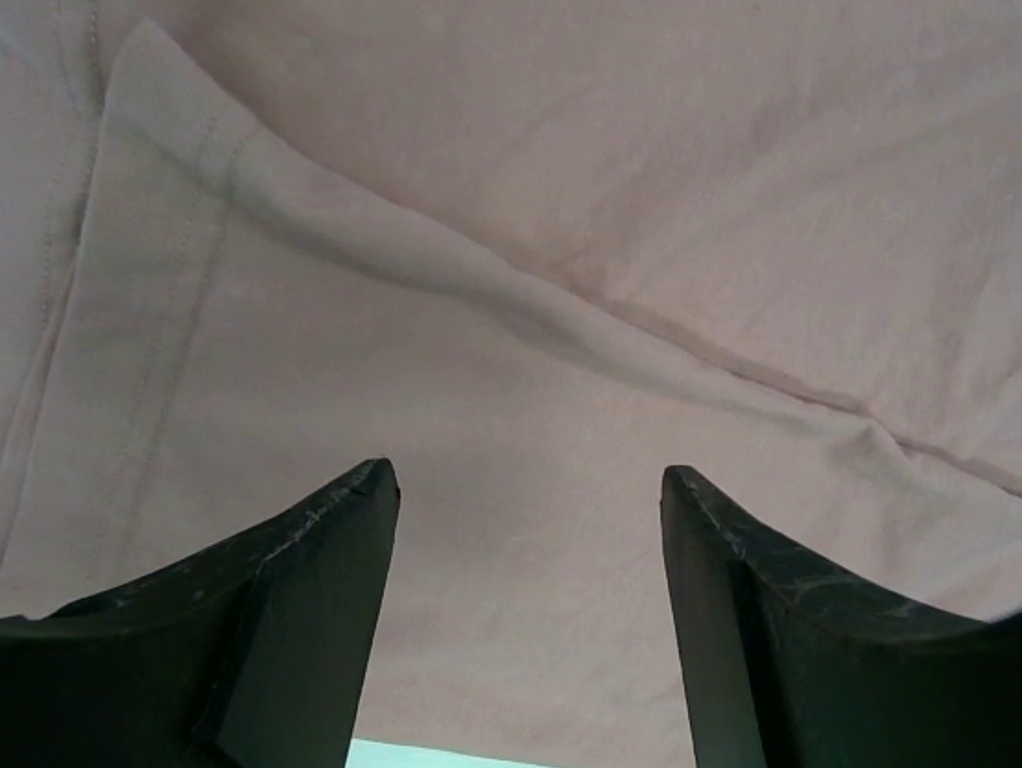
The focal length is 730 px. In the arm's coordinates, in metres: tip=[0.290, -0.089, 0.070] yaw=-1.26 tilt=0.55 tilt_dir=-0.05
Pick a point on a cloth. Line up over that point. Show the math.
Cloth: at (792, 224)
Going straight down, the gripper lands at: (490, 390)
Error right in the image ≈ 0.083 m
Error up in the image ≈ 0.043 m
Image right, in the arm's axes = (cos(yaw), sin(yaw)) = (cos(-1.26), sin(-1.26)) = (0.306, -0.952)
Image up, in the arm's axes = (-sin(yaw), cos(yaw)) = (0.952, 0.306)
Move = error right · image right + error up · image up = 0.083 · (0.306, -0.952) + 0.043 · (0.952, 0.306) = (0.066, -0.066) m
New position = tip + move = (0.290, -0.089) + (0.066, -0.066) = (0.356, -0.155) m
Length of the move = √(0.066² + (-0.066)²) = 0.093 m
Lined up to begin with (within 0.02 m)? 0.093 ≥ 0.02, so no
